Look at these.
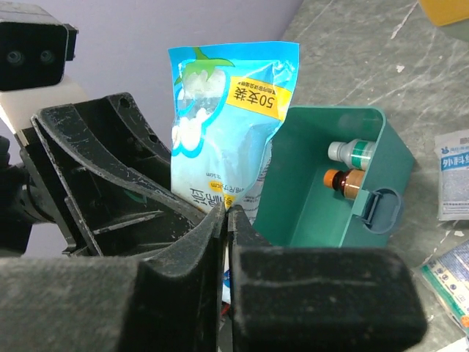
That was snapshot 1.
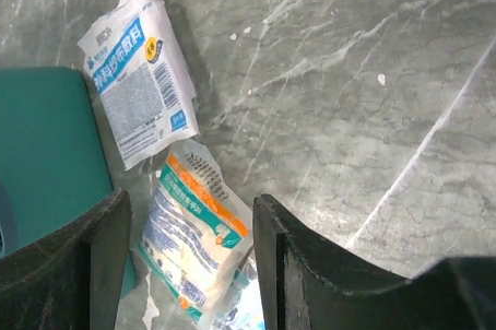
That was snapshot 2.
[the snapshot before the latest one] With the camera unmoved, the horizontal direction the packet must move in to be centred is left.
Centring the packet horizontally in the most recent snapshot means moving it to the right.
